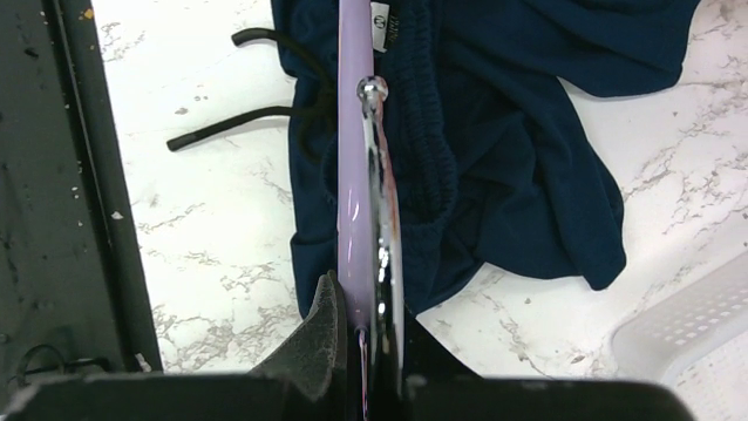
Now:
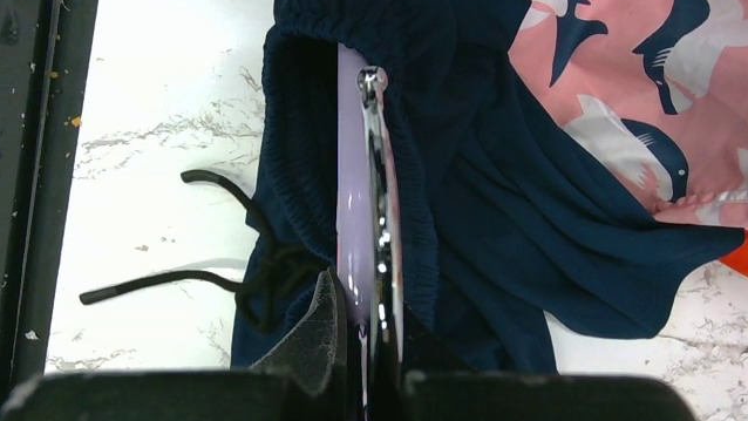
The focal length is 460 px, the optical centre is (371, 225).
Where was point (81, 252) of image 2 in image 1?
[132, 127]
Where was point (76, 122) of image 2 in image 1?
[89, 14]
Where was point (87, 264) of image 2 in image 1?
[140, 137]
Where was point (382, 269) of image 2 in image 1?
moved
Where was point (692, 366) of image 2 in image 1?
[722, 108]
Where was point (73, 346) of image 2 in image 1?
[152, 211]
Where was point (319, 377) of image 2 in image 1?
on the gripper
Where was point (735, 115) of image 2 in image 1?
out of view
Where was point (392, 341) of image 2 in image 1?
on the gripper
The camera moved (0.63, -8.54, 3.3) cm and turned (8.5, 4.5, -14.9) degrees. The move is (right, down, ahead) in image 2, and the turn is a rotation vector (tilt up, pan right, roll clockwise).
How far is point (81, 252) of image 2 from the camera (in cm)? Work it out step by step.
Same point in image 1: (132, 127)
Lens distortion: small
Corrected for the turn = (132, 127) rotated by (-8.5, -4.5, 14.9) degrees = (118, 130)
Parallax in y = 130 - 252 = -122 px
Pixels from centre = 130 - 225 = -95 px
Depth = (focal length * move down - pixels from centre * move ahead) / parallax = (460 * (-8.54) - (-95) * 3.3) / (-122) = (-3928.4 - (-313.5)) / (-122) = -3614.9 / (-122) = 29.6 cm
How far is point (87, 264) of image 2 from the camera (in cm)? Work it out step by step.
Same point in image 1: (140, 137)
Lens distortion: small
Corrected for the turn = (140, 137) rotated by (-8.5, -4.5, 14.9) degrees = (123, 142)
Parallax in y = 142 - 264 = -122 px
Pixels from centre = 142 - 225 = -83 px
Depth = (focal length * move down - pixels from centre * move ahead) / parallax = (460 * (-8.54) - (-83) * 3.3) / (-122) = (-3928.4 - (-273.9)) / (-122) = -3654.5 / (-122) = 30.0 cm
